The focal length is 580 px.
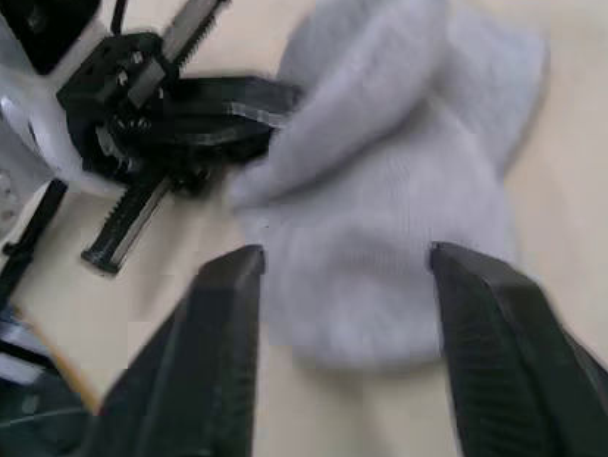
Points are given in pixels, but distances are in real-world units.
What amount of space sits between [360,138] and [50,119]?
0.120 m

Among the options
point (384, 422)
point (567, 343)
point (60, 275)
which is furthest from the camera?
point (60, 275)

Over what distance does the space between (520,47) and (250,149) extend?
93 millimetres

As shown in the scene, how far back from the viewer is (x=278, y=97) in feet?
0.631

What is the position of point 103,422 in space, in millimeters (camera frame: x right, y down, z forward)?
(-22, 21, 63)

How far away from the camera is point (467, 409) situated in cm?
8.3

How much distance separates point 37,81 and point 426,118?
0.435ft

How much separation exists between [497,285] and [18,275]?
0.302m

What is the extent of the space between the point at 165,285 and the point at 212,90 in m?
0.083

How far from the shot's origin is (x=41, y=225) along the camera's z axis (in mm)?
318

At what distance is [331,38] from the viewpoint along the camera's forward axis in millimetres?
192

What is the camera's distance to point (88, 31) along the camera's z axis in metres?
0.201

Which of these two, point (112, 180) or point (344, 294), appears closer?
point (344, 294)

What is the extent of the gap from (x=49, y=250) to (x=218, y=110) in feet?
0.572

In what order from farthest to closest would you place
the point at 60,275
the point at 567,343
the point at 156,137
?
the point at 60,275, the point at 156,137, the point at 567,343

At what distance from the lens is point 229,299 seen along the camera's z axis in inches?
3.07

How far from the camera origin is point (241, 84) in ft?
0.664

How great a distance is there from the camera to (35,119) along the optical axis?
0.210 metres

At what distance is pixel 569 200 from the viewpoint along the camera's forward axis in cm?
13.4

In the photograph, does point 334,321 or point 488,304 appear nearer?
point 488,304

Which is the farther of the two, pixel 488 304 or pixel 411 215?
pixel 411 215

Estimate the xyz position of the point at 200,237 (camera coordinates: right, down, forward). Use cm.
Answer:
(-4.2, 0.3, 23.4)

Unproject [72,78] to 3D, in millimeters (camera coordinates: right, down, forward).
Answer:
(-82, -53, 202)
